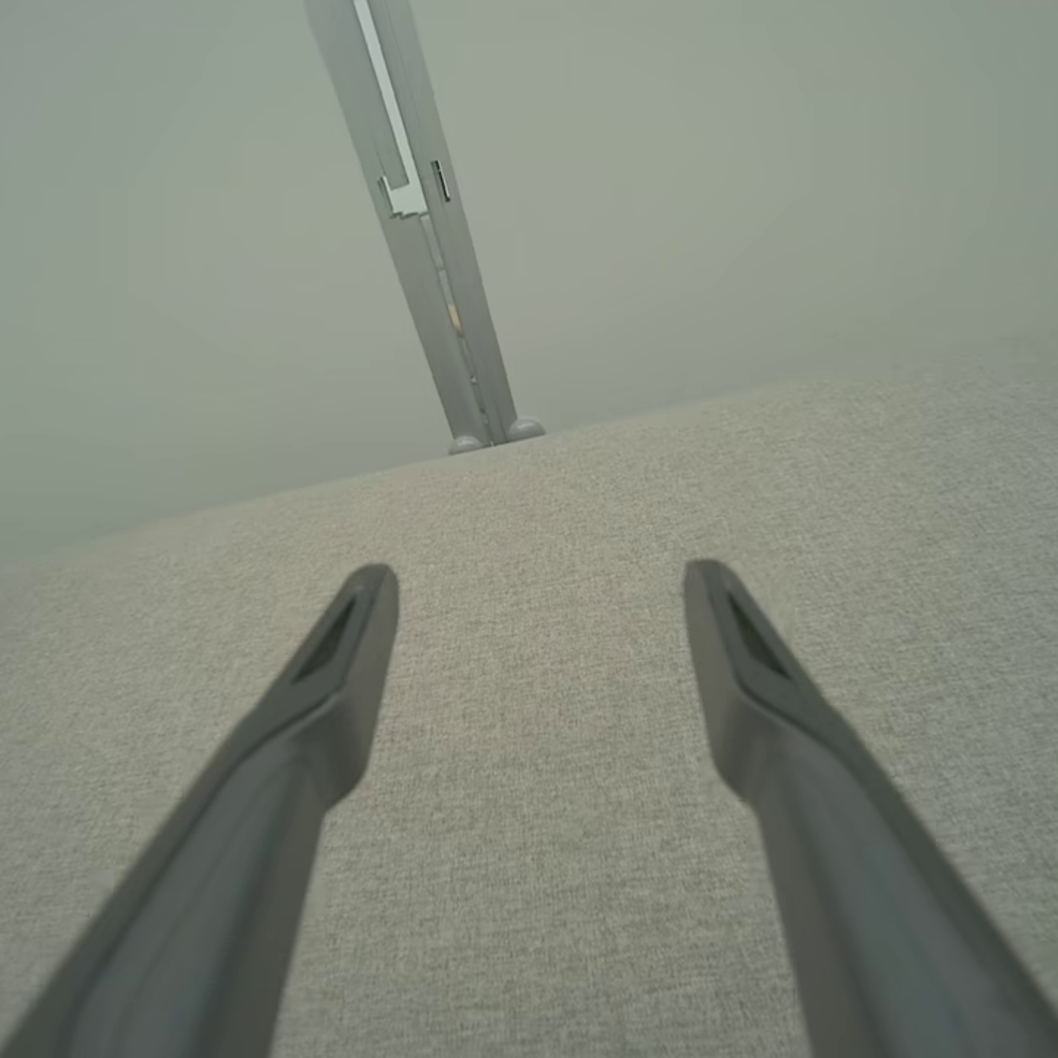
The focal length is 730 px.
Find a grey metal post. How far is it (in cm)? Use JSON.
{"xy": [425, 266], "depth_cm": 68.7}
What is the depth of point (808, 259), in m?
0.686
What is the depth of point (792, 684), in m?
0.083
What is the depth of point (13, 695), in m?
0.344
